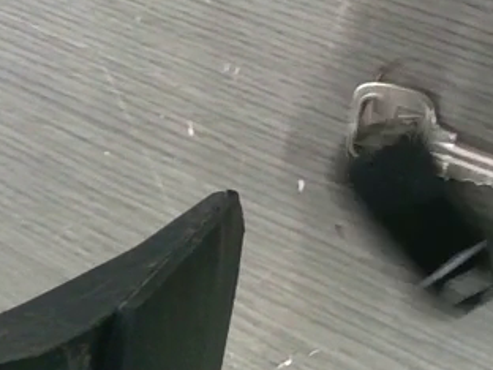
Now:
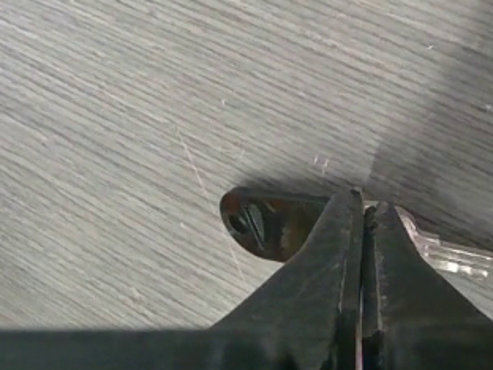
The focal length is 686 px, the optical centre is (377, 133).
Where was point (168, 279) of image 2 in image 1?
[97, 212]
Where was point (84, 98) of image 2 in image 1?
[8, 32]
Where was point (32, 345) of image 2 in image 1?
on the gripper
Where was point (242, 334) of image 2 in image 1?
on the gripper
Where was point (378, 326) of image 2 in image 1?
on the gripper
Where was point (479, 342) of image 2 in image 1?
on the gripper
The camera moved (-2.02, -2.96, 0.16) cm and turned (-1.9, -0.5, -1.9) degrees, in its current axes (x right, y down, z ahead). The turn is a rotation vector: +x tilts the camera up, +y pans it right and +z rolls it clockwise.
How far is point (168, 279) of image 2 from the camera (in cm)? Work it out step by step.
Same point in image 1: (97, 212)
Lens distortion: small
Corrected for the turn = (97, 212) rotated by (1.9, 0.5, 1.9) degrees = (103, 180)
Shift in y = 180 - 279 = -99 px
Pixels from centre = 180 - 133 = 47 px
Depth = (focal length × move down - pixels from centre × move ahead) / shift = (686 × (-2.96) - 47 × 0.16) / (-99) = (-2030.56 - 7.52) / (-99) = -2038.08 / (-99) = 20.6 cm
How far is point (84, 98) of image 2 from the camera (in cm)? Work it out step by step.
Same point in image 1: (8, 32)
Lens distortion: small
Corrected for the turn = (8, 32) rotated by (1.9, 0.5, 1.9) degrees = (18, -3)
Shift in y = -3 - 98 = -101 px
Pixels from centre = -3 - 133 = -136 px
Depth = (focal length × move down - pixels from centre × move ahead) / shift = (686 × (-2.96) - (-136) × 0.16) / (-101) = (-2030.56 - (-21.76)) / (-101) = -2008.8 / (-101) = 19.9 cm
